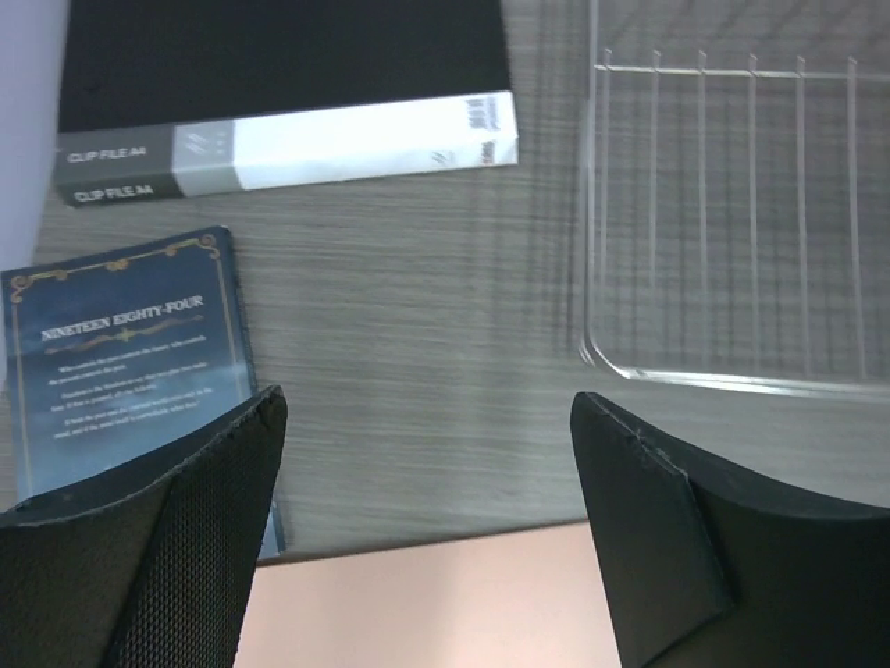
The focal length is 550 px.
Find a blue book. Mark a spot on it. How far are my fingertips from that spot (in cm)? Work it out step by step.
Where the fingertips would meet: at (434, 404), depth: about 14.9 cm
Blue book: at (128, 347), depth: about 33.9 cm
Ahead = object depth - fingertip depth = 33.9 - 14.9 = 19.0 cm
Right of the fingertips: about -19.6 cm
Down from the fingertips: about -1.2 cm
Straight-line distance = sqrt(ahead^2 + right^2 + down^2) = sqrt(19.0^2 + (-19.6)^2 + (-1.2)^2) = 27.3 cm
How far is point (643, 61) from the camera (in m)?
0.372
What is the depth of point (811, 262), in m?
0.340
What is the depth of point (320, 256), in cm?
36.1
